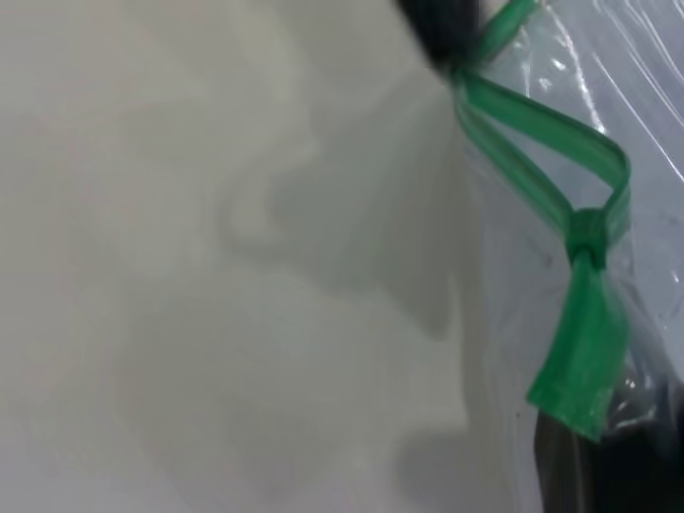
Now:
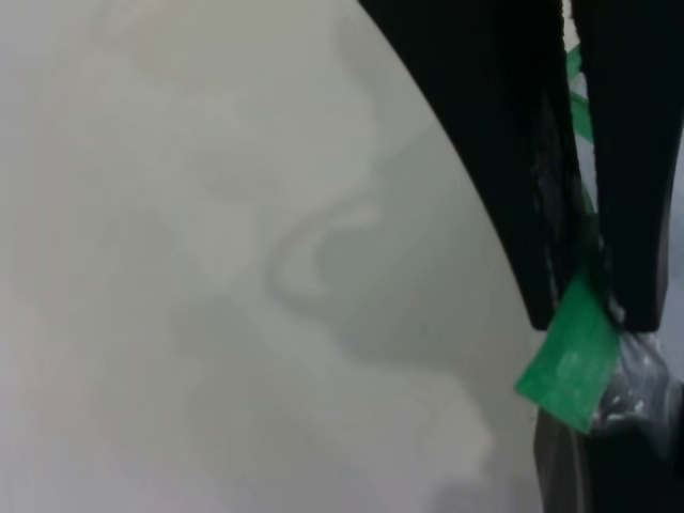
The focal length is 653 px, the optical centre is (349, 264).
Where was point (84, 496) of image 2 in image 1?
[11, 472]
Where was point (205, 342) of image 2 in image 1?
[129, 307]
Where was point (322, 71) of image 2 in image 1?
[238, 15]
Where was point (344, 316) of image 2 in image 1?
[273, 272]
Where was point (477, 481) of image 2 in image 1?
[411, 427]
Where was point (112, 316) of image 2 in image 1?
[28, 286]
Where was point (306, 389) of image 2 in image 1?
[237, 348]
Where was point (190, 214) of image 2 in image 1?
[106, 174]
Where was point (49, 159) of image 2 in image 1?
out of view
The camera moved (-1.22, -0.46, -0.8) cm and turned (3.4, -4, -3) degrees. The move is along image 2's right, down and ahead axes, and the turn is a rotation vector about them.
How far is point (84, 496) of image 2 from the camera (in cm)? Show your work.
Same point in image 1: (11, 472)
Lens distortion: small
Corrected for the turn = (11, 472) rotated by (-3.4, 4, 3) degrees = (50, 491)
Shift in x = 50 - 84 = -34 px
Pixels from centre = 50 - 349 = -299 px
Depth = (focal length * move right - pixels from centre * move ahead) / shift = (653 * (-1.22) - (-299) * (-0.8)) / (-34) = (-796.66 - 239.2) / (-34) = -1035.86 / (-34) = 30.5 cm
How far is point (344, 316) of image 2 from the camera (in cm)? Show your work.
Same point in image 1: (273, 272)
Lens distortion: small
Corrected for the turn = (273, 272) rotated by (-3.4, 4, 3) degrees = (317, 308)
Shift in x = 317 - 344 = -27 px
Pixels from centre = 317 - 349 = -32 px
Depth = (focal length * move right - pixels from centre * move ahead) / shift = (653 * (-1.22) - (-32) * (-0.8)) / (-27) = (-796.66 - 25.6) / (-27) = -822.26 / (-27) = 30.5 cm
